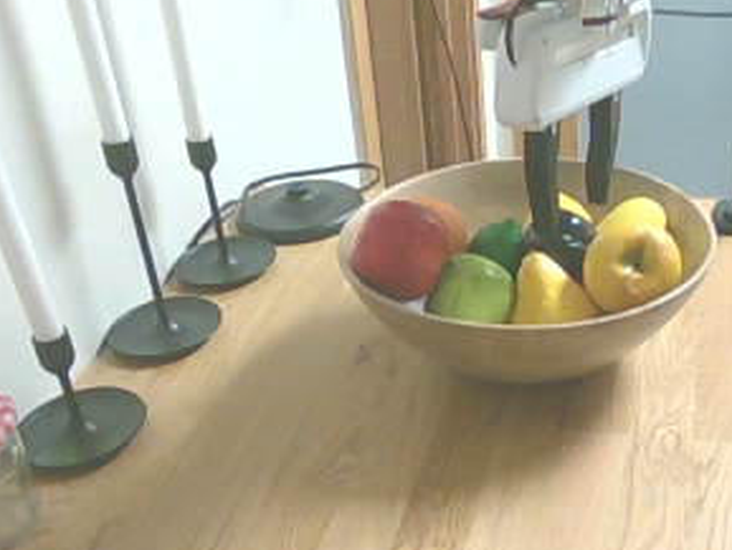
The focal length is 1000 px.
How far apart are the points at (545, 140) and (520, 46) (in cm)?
8.3
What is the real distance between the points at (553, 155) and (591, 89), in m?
0.063
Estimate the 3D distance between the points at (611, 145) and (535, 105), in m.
0.158
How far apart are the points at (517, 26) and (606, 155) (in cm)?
18.7
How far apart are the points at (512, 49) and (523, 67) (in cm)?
1.4
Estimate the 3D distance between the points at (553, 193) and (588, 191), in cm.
9.9
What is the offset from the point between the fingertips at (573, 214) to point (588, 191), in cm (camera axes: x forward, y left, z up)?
3.0, -1.7, 2.2
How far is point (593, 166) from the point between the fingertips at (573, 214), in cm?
5.0
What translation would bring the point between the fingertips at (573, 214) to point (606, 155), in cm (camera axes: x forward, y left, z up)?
0.8, -2.9, 5.0
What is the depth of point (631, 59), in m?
0.833
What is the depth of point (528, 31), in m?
0.703
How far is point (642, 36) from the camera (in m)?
0.838
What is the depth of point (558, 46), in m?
0.730
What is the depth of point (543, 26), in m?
0.704
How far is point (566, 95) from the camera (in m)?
0.749
